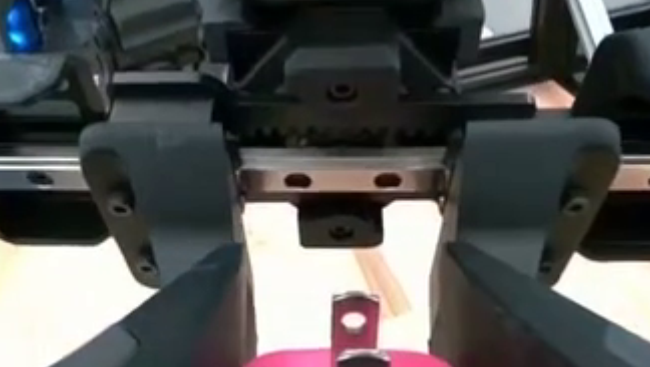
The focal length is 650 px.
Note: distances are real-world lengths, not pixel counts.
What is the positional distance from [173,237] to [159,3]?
376 millimetres

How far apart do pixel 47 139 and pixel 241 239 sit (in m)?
0.053

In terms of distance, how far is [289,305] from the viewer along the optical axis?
436mm

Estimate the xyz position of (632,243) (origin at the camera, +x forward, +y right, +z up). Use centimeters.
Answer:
(16.4, 7.6, -1.5)

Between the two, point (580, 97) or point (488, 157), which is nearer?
point (488, 157)

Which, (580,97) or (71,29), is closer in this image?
(580,97)

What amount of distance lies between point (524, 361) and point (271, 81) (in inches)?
3.19

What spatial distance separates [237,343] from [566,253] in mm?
79

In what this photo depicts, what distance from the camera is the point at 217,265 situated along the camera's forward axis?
95 millimetres

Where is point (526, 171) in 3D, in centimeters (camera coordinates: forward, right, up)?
(12.2, 3.7, 0.2)

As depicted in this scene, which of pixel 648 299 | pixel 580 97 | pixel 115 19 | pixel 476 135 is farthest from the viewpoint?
pixel 115 19

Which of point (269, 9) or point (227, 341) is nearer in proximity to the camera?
point (227, 341)

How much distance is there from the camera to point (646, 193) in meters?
0.158

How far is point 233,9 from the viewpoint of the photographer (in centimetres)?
13.4

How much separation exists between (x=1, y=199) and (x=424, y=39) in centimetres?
10.9

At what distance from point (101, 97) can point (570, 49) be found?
55.1 centimetres

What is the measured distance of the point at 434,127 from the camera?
144 millimetres

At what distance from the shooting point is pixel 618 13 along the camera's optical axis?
68.5cm

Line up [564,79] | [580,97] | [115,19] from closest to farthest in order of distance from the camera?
[580,97], [115,19], [564,79]

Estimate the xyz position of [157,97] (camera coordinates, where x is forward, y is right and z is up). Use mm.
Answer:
(138, -36, 19)

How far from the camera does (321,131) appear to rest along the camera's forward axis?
0.474 ft

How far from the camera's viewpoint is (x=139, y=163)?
0.124 metres

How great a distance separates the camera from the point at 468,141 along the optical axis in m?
0.121
